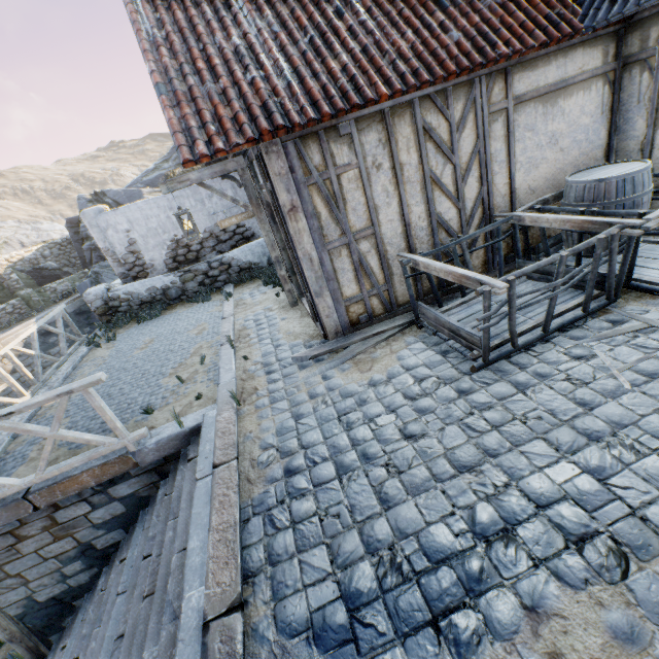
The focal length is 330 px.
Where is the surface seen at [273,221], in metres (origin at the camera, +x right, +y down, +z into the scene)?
(-1.07, -2.06, 6.29)

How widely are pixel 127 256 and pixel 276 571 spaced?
33.8 feet

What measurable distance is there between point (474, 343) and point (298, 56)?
13.9 ft

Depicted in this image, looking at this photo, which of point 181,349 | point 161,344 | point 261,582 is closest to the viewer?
point 261,582

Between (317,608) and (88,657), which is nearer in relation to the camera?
(317,608)

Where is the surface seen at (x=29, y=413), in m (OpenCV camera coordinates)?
(-5.66, 1.58, 6.21)

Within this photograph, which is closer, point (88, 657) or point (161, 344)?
point (88, 657)

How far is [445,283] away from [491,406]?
8.41 ft

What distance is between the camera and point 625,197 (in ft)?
14.3

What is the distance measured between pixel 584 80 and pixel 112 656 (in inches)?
351

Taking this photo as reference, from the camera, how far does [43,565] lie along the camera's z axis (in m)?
4.82

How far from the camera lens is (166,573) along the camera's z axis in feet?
10.4

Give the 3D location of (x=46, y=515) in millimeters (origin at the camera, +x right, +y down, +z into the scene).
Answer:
(-3874, 2547, 4516)

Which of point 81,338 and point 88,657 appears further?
point 81,338

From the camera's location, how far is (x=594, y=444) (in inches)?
104

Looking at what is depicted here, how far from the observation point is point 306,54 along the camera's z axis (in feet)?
13.6

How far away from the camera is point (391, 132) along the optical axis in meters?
4.23

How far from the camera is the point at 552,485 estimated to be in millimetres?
2469

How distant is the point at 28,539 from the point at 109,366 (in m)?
3.56

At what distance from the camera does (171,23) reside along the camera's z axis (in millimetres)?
4492

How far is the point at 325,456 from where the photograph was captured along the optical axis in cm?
334

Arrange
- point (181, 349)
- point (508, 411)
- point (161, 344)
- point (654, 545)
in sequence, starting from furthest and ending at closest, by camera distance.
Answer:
point (161, 344), point (181, 349), point (508, 411), point (654, 545)

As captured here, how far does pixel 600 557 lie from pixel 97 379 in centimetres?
485
